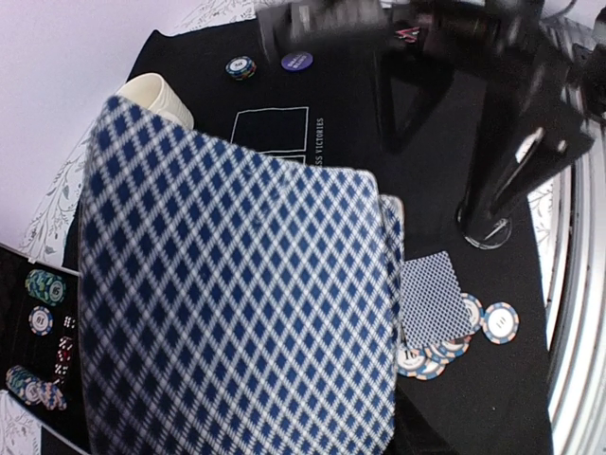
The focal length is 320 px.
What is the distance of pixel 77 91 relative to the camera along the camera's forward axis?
0.426 meters

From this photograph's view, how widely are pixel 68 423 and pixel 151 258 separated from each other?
40.0cm

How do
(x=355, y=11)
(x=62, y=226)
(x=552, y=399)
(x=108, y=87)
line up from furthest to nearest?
(x=108, y=87)
(x=62, y=226)
(x=552, y=399)
(x=355, y=11)

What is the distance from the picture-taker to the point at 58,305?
0.332 m

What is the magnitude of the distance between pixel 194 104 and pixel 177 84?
7.3cm

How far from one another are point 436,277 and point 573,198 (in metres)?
0.222

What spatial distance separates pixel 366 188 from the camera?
0.070 meters

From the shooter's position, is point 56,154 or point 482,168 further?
point 56,154

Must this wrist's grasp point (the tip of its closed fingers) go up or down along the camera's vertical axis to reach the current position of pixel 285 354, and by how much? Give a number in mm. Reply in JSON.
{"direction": "up", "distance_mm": 28}

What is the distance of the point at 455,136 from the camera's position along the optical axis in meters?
0.344

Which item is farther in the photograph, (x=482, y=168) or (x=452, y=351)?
(x=452, y=351)

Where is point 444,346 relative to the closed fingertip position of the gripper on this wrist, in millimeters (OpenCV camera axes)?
(126, 56, 157)

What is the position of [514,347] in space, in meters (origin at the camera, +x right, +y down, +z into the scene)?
(0.203, 0.118, 0.245)

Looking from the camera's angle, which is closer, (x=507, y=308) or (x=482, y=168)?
(x=482, y=168)

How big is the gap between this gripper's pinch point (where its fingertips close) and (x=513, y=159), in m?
0.111

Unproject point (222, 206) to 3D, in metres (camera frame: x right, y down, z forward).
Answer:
(-0.013, -0.003, 0.054)

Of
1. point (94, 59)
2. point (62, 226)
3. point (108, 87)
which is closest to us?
point (62, 226)

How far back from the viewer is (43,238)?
39.7 cm

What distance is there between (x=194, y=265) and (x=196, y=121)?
41.8 cm

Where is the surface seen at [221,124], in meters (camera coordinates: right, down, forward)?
(-0.106, -0.131, 0.408)

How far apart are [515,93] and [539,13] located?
59 millimetres

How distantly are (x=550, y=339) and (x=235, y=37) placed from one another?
62.7 cm

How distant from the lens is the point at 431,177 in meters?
0.328

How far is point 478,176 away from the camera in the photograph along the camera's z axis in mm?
120

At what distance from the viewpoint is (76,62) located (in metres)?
0.401

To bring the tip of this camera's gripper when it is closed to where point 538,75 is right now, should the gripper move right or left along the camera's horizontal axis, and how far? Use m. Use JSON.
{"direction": "right", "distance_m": 0.077}

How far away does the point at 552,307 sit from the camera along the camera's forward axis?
25.7 centimetres
